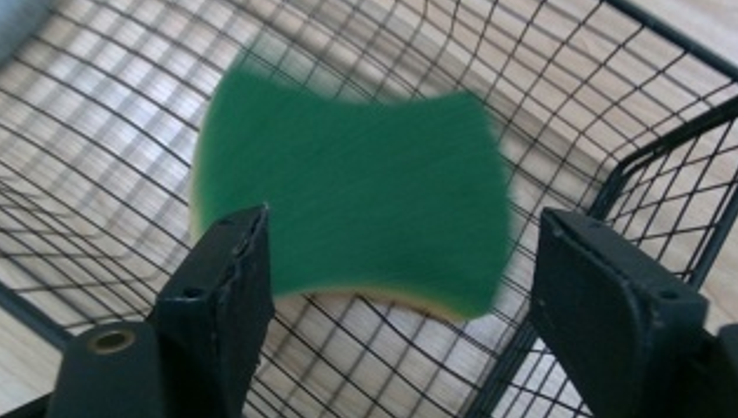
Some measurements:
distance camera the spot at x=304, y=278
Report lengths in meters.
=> Around 0.175 m.
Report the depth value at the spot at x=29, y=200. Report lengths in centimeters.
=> That's 18.9 cm.
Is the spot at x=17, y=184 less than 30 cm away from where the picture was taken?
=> yes
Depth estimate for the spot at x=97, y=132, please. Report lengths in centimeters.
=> Close to 19.5 cm.
